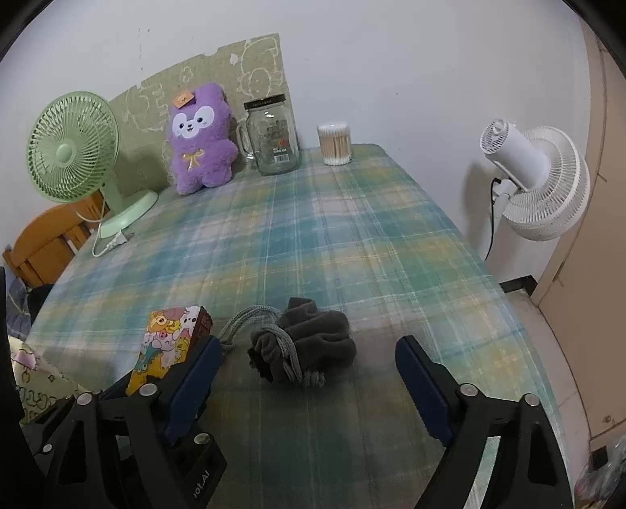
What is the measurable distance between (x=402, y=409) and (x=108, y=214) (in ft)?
2.188

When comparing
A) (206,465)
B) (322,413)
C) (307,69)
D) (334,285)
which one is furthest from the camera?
(307,69)

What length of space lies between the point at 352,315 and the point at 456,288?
9.2 centimetres

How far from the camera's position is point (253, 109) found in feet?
1.161

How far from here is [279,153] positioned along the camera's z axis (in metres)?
0.399

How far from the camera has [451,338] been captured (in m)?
0.149

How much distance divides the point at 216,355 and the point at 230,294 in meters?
0.122

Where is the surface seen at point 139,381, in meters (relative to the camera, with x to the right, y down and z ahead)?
(-0.110, 0.078, 0.113)

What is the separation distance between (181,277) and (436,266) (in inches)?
10.19

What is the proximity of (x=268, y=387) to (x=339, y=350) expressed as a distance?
0.188 feet

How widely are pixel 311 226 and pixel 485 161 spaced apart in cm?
58.5

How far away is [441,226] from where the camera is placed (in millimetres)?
247

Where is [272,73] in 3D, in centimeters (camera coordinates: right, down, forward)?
(-7.7, -36.7, 40.0)

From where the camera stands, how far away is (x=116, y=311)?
0.221 metres

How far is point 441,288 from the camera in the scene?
18.5cm

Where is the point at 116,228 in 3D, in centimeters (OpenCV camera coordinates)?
(-40.7, -6.3, 39.8)

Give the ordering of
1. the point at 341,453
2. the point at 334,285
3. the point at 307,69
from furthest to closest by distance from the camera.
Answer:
the point at 307,69
the point at 334,285
the point at 341,453

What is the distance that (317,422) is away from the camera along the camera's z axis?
4.84 inches

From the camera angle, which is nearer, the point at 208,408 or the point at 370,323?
the point at 208,408

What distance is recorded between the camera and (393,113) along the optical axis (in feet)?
1.527

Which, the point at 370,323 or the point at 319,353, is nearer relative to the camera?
the point at 319,353

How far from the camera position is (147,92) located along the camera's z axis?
0.371 metres

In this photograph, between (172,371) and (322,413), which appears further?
(322,413)
